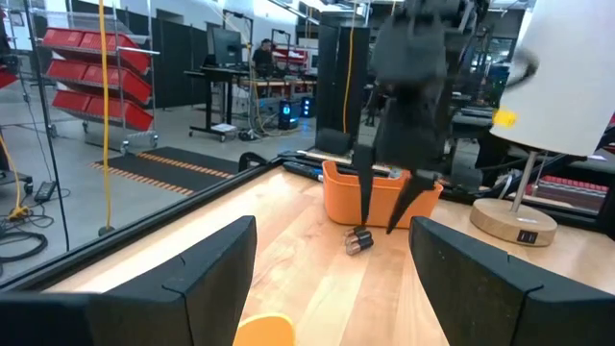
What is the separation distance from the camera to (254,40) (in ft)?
15.335

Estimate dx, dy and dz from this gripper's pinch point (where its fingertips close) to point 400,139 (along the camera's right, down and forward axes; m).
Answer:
(0.079, -0.056, 0.199)

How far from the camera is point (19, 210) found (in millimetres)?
2307

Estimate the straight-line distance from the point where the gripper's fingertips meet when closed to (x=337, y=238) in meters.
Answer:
0.389

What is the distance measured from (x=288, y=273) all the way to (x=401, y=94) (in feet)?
0.811

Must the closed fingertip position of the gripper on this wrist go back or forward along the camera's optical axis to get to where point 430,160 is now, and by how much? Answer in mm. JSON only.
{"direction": "forward", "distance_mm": 205}

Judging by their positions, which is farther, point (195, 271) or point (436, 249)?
point (436, 249)

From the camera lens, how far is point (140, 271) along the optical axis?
36.3 cm

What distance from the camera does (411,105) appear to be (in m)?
0.291

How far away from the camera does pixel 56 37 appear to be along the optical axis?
4.236 metres

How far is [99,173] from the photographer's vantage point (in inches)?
124.47

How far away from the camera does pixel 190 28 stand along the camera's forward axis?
492.6cm

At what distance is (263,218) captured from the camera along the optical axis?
532mm

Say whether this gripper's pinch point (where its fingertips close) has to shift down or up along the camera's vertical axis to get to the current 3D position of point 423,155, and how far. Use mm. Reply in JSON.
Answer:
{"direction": "up", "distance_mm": 40}

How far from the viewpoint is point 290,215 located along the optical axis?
556mm

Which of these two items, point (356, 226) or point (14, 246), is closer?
point (356, 226)

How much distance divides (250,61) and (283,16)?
0.930m

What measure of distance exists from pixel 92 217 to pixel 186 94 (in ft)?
11.012

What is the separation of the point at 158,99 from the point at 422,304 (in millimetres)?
5220

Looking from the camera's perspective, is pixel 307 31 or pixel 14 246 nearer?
pixel 14 246

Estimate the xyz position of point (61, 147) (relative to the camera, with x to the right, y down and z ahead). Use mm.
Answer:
(-3125, -367, 3864)

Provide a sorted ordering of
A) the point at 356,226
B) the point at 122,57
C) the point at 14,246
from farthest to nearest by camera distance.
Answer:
the point at 122,57 > the point at 14,246 > the point at 356,226

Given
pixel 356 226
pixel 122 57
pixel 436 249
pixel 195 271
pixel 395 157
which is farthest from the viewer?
pixel 122 57

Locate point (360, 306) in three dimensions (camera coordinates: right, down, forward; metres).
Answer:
(0.056, 0.143, 0.344)

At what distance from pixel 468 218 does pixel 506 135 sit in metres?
0.180

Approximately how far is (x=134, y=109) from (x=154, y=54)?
771mm

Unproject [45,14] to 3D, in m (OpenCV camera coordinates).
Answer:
(-3.663, -2.241, 4.274)
